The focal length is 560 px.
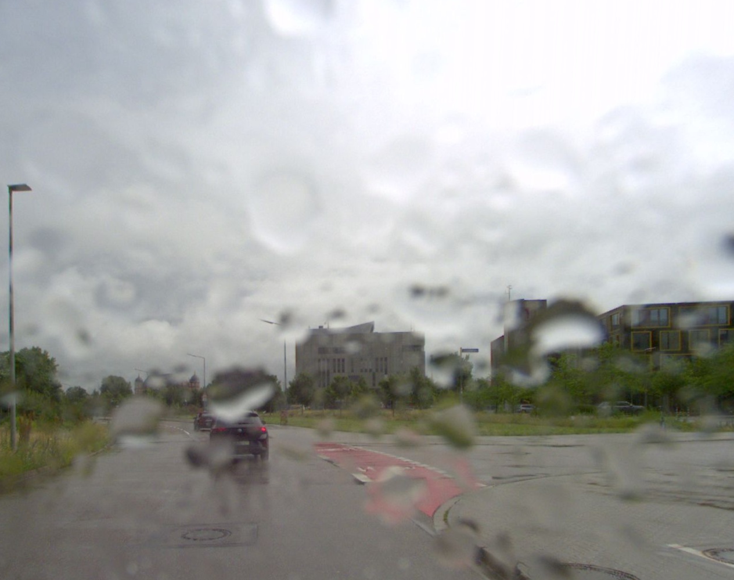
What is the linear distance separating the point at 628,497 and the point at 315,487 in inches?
198

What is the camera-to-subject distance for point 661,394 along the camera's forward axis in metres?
72.4

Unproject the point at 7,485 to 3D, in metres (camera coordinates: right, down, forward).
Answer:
(-8.02, 4.15, 10.83)

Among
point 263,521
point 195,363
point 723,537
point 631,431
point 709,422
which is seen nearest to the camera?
point 723,537

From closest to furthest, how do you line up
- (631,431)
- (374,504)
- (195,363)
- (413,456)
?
(374,504) < (413,456) < (631,431) < (195,363)

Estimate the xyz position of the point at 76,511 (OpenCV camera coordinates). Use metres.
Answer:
(-4.51, 3.32, 7.68)

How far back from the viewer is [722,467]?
594 inches

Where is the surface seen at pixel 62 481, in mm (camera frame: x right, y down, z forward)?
(-9078, 5468, 14791)

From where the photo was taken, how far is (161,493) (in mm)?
9352

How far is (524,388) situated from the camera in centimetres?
6727

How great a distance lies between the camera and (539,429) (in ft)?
109

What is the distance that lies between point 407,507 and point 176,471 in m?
8.64

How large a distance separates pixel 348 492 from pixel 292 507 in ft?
5.63

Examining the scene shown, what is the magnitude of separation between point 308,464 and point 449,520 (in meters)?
8.71

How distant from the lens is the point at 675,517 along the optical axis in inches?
283

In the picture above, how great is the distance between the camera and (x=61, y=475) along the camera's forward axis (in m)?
14.7

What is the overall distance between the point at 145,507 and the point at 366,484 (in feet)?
14.1

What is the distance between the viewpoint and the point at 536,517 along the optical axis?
7270mm

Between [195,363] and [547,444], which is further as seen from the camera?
[195,363]

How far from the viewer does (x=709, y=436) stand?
84.1ft

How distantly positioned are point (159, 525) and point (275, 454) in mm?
8885

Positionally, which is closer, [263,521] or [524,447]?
[263,521]

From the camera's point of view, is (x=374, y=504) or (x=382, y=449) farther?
(x=382, y=449)
